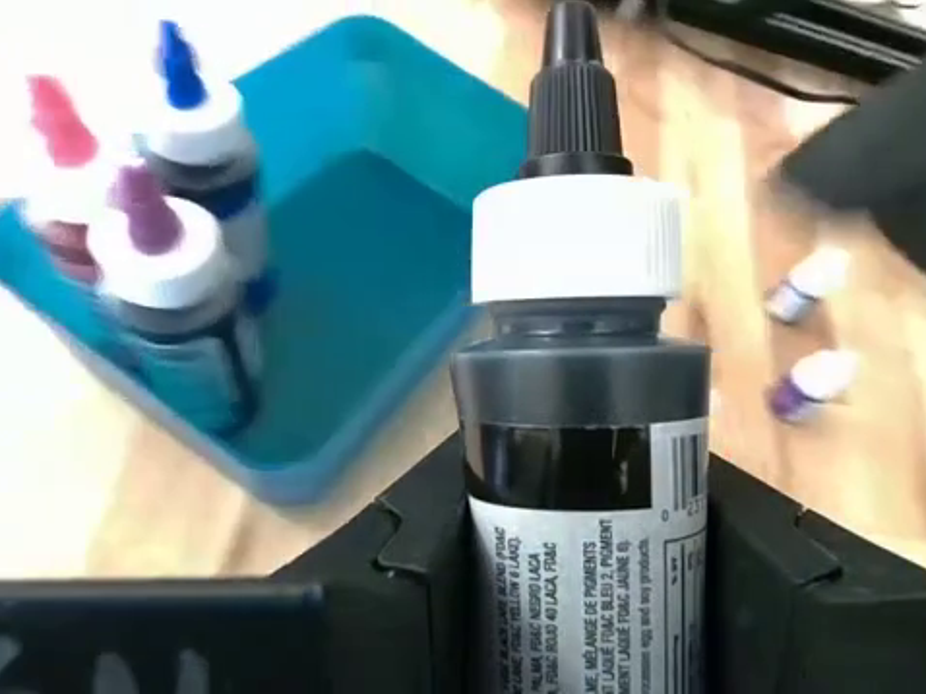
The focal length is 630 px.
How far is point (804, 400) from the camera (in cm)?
28.7
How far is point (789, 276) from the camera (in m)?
0.35
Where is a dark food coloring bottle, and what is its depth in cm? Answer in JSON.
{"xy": [582, 390], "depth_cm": 6.7}
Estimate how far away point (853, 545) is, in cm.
6.7
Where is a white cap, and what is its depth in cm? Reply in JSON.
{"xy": [578, 235], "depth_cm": 7.0}
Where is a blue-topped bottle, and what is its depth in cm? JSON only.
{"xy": [198, 148], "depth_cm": 18.3}
